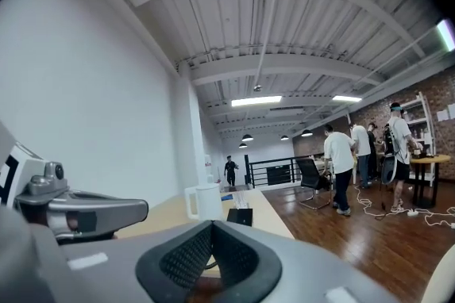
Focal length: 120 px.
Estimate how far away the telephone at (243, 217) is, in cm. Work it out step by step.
Real span ≈ 11.3 cm
Opposite edges: (227, 217), (252, 217)
Apparent span = 252 - 227 = 25 px
Distance = focal length * real span / apparent span = 120 * 11.3 / 25 = 54.2 cm
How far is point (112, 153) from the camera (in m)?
0.66
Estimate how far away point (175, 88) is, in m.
1.68
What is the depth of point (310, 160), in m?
1.81
